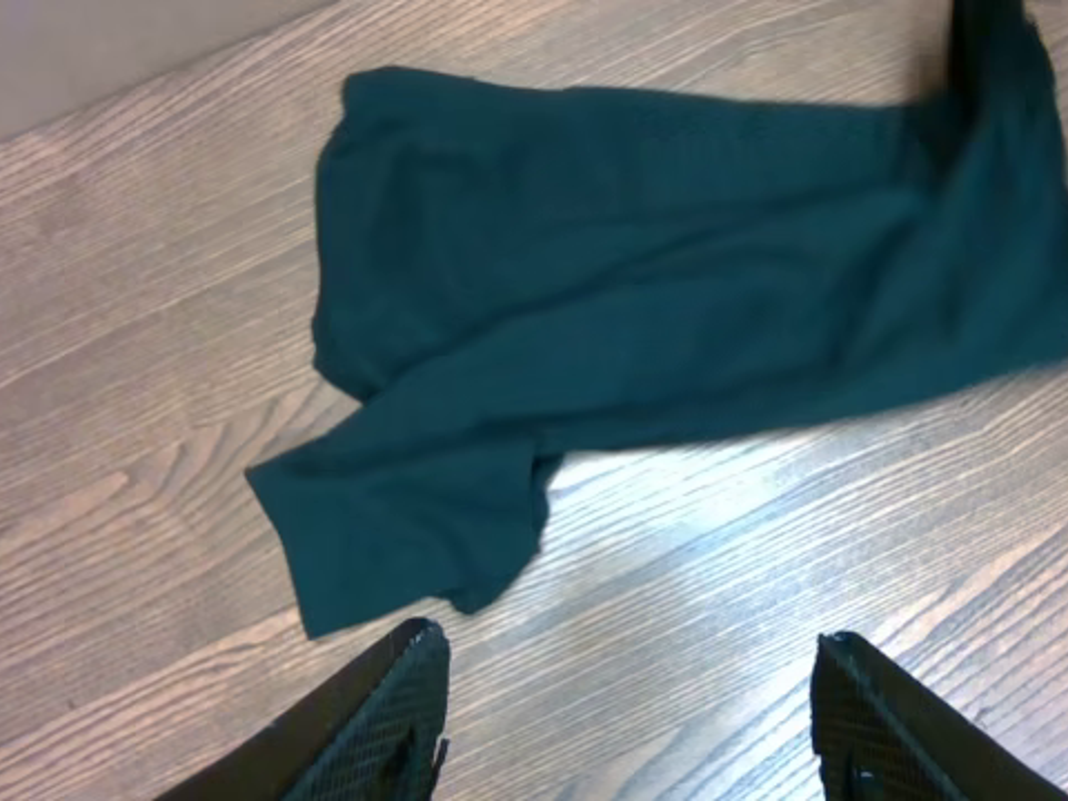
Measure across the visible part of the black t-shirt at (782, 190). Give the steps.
Actual size ≈ 51.0 cm
Edges: (327, 379), (1053, 79)
Size in the image = √((1053 − 327)² + (379 − 79)²) = 786 px
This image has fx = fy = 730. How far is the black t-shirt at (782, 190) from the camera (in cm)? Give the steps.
Depth = focal length × actual size ÷ size in the image = 730 × 51.0 ÷ 786 = 47.4 cm
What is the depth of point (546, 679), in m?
0.42
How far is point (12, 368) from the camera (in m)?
0.46
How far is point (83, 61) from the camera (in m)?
0.47
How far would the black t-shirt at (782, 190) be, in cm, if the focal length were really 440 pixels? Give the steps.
Depth = focal length × actual size ÷ size in the image = 440 × 51.0 ÷ 786 = 28.5 cm
